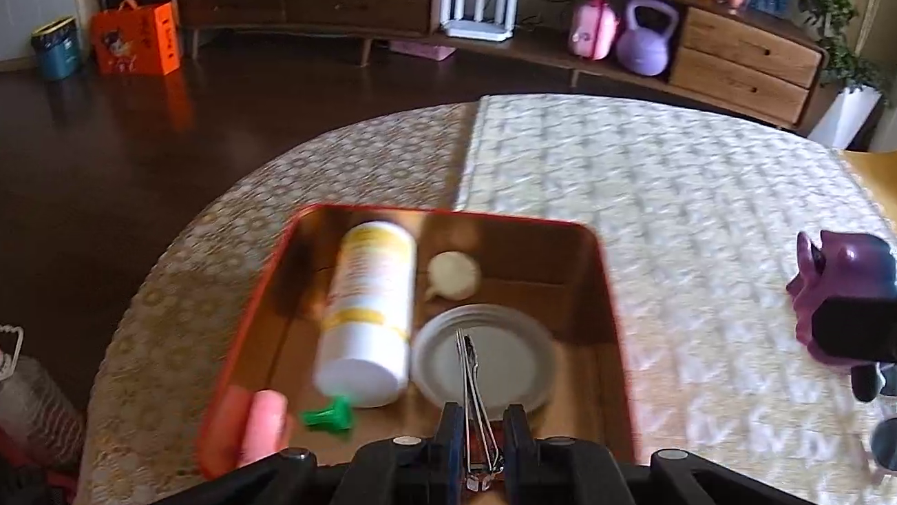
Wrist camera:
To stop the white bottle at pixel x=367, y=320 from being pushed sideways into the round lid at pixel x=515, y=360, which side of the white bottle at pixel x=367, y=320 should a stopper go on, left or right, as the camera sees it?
Right.
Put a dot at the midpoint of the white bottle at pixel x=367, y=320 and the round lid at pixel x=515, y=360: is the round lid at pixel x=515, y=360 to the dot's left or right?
Right.
